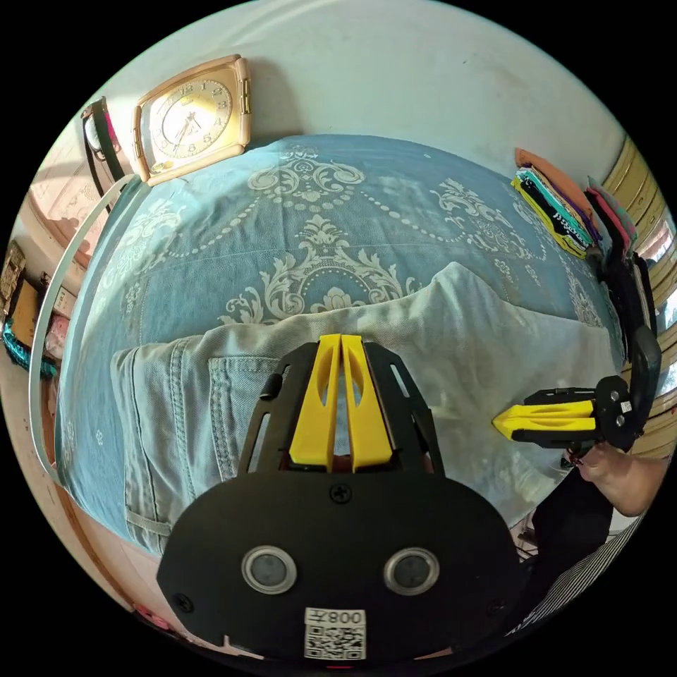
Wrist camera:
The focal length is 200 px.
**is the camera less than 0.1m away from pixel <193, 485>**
no

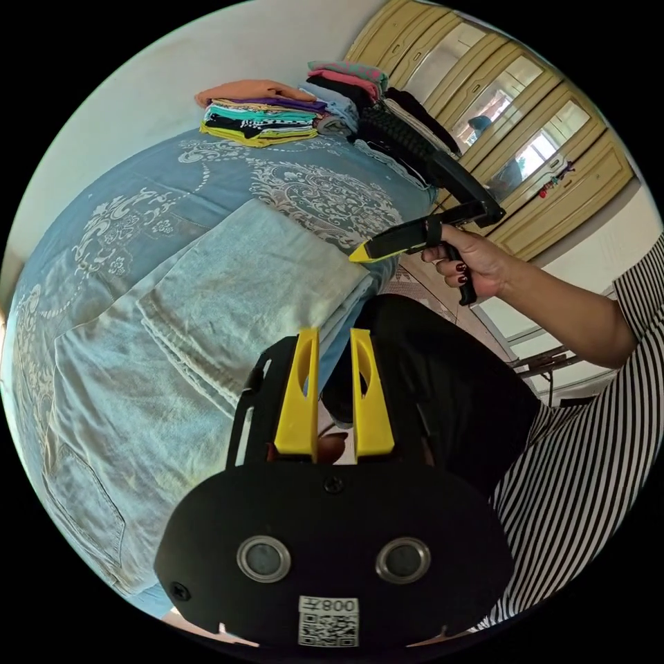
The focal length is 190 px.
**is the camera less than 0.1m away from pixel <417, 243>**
no

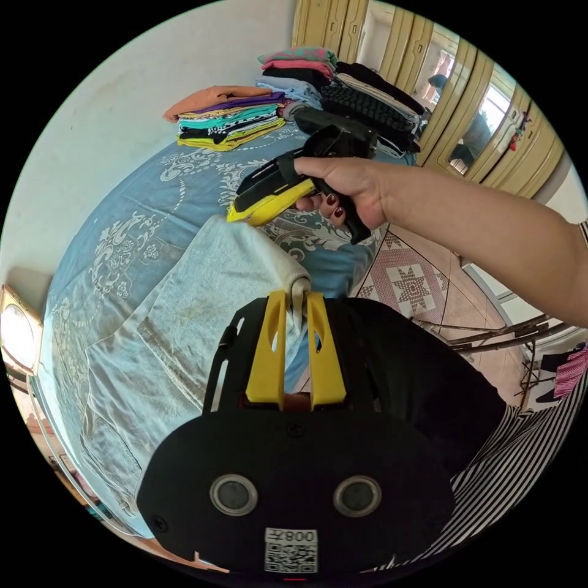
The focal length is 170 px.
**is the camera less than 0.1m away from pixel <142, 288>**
no

